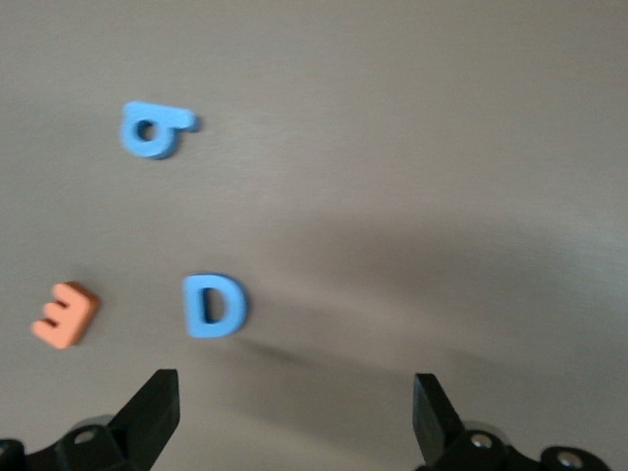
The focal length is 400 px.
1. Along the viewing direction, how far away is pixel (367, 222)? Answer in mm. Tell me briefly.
In this image, the depth of pixel (367, 222) is roughly 191 mm.
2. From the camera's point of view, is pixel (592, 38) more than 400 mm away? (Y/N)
N.
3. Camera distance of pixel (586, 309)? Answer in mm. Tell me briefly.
Measured from the camera, pixel (586, 309) is 183 mm away.
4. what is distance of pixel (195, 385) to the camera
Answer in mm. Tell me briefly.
In camera coordinates, pixel (195, 385) has a depth of 206 mm.
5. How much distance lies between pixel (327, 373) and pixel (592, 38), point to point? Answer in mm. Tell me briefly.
Pixel (592, 38) lies at a distance from pixel (327, 373) of about 196 mm.
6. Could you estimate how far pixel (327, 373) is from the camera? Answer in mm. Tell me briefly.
The camera is separated from pixel (327, 373) by 198 mm.
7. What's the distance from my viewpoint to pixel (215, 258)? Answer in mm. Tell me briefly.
The camera is separated from pixel (215, 258) by 200 mm.
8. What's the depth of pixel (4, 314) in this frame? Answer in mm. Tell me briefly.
From where the picture was taken, pixel (4, 314) is about 214 mm away.
